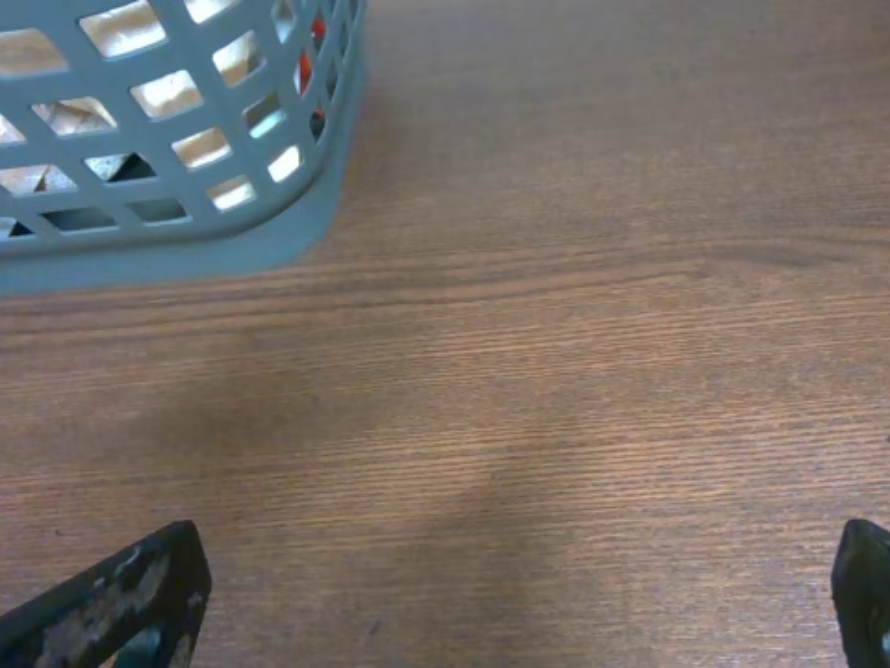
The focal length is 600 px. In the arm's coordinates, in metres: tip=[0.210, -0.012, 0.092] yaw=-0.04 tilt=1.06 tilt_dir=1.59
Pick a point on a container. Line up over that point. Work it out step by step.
Container: pixel (125, 205)
Spot straight below the gripper: (561, 655)
Offset right in the image ≈ -0.169 m
Offset up in the image ≈ 0.153 m
Image right, in the arm's axes = (cos(yaw), sin(yaw)) = (cos(-0.04), sin(-0.04)) = (0.999, -0.040)
Image up, in the arm's axes = (-sin(yaw), cos(yaw)) = (0.040, 0.999)
Move = offset right × image right + offset up × image up = -0.169 × (0.999, -0.040) + 0.153 × (0.040, 0.999) = (-0.163, 0.160) m
New position = tip + move = (0.210, -0.012) + (-0.163, 0.160) = (0.047, 0.148) m
Distance to move = √((-0.163)² + 0.160²) = 0.228 m
Lined up before the move (within 0.02 m)? 0.228 ≥ 0.02, so no
